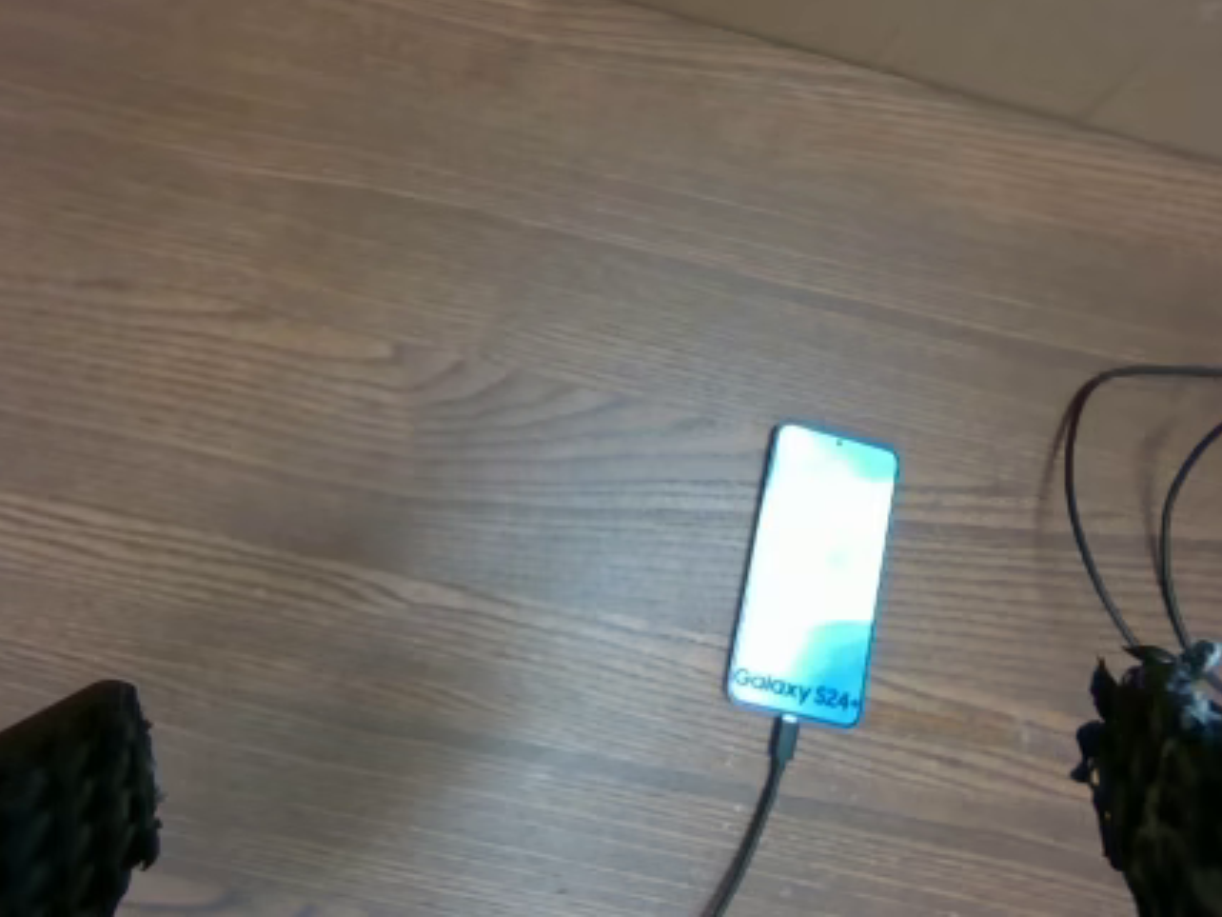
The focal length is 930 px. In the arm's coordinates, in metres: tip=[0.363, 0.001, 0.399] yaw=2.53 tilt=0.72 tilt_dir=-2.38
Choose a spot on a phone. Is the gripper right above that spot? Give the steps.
Phone: at (803, 647)
Spot straight below the gripper: (459, 657)
Offset right in the image ≈ 0.184 m
Offset up in the image ≈ 0.007 m
Image right, in the arm's axes = (cos(yaw), sin(yaw)) = (cos(2.53), sin(2.53)) = (-0.819, 0.574)
Image up, in the arm's axes = (-sin(yaw), cos(yaw)) = (-0.574, -0.819)
Move = offset right · image right + offset up · image up = 0.184 · (-0.819, 0.574) + 0.007 · (-0.574, -0.819) = (-0.155, 0.100) m
Target = tip + move = (0.363, 0.001) + (-0.155, 0.100) = (0.208, 0.101) m
Length of the move = √((-0.155)² + 0.100²) = 0.184 m
Lined up (within 0.02 m)? 0.184 ≥ 0.02, so no
